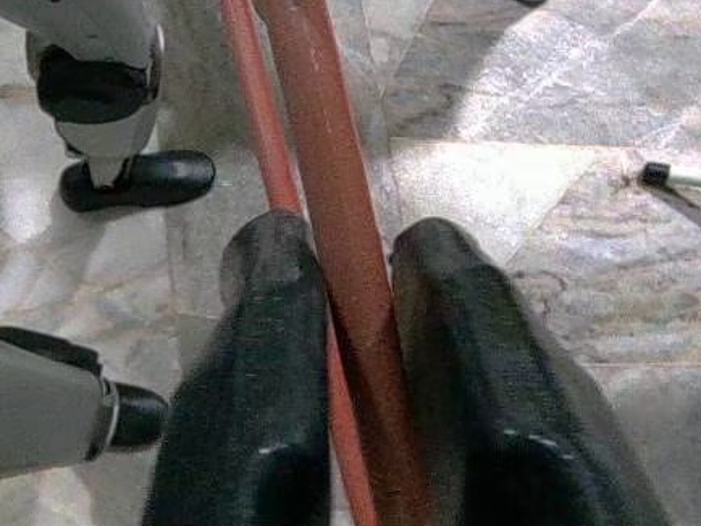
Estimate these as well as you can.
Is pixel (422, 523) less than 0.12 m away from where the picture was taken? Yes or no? yes
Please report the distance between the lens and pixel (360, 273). 0.09 m
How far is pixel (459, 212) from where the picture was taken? 0.86 m
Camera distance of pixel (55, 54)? 0.43 m
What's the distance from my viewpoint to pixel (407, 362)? 0.08 m
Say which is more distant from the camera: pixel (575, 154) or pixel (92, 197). pixel (575, 154)
